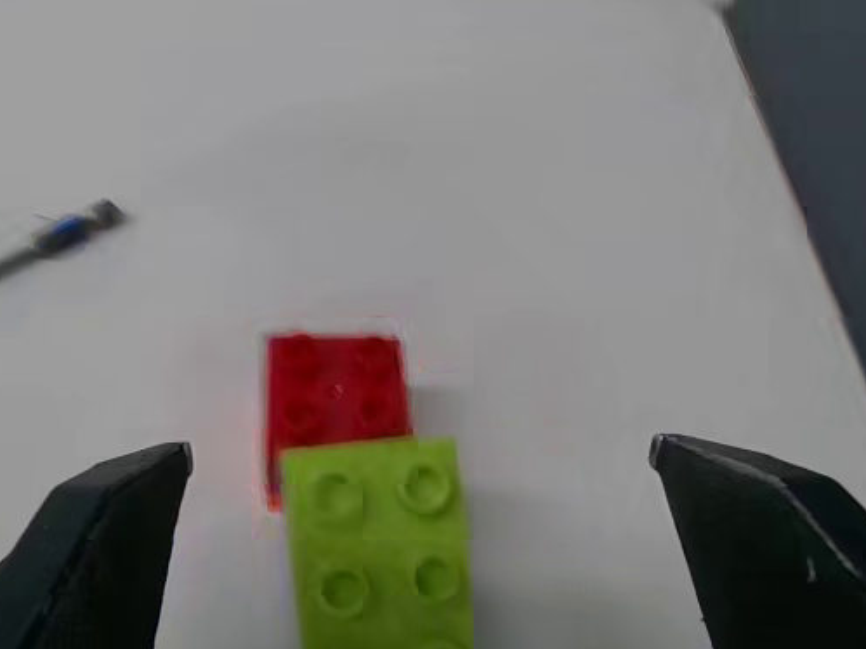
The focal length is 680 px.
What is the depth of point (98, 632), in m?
0.07
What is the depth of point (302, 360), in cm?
14.4
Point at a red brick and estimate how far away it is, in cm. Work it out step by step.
Position in the image: (337, 393)
Edge pixels: (266, 421), (410, 421)
Size in the image = 410 - 266 = 144 px
Real size ≈ 3.0 cm
Distance from the camera = focal length * real size / size in the image = 680 * 3.0 / 144 = 14.2 cm
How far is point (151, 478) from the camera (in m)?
0.09
